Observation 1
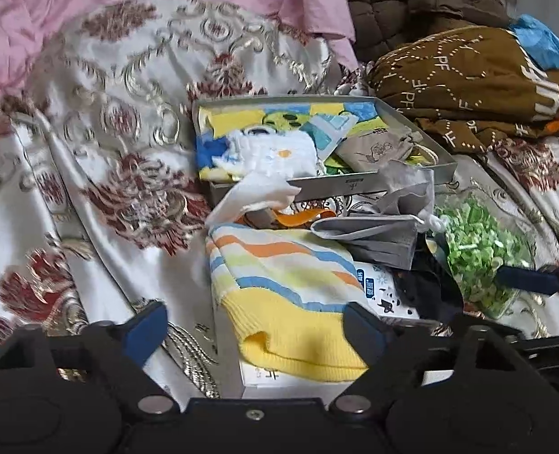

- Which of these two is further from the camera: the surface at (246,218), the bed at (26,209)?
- the surface at (246,218)
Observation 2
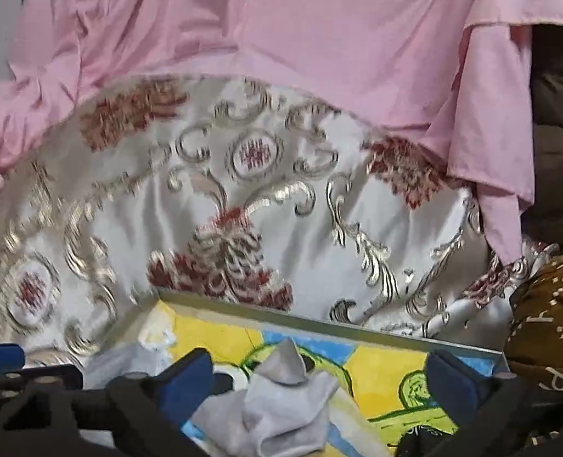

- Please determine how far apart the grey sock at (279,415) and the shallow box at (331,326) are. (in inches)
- 7.0 inches
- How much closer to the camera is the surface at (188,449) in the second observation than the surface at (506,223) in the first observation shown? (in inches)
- 9.3 inches
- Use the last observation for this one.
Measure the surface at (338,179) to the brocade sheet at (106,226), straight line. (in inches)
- 9.5 inches
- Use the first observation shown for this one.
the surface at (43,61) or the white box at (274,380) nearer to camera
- the white box at (274,380)
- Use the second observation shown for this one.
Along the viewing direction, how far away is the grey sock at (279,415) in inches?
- 7.2 inches
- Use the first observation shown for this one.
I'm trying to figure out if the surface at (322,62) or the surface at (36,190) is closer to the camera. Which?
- the surface at (36,190)
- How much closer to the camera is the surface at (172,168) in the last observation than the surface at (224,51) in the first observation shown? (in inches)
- 4.1 inches
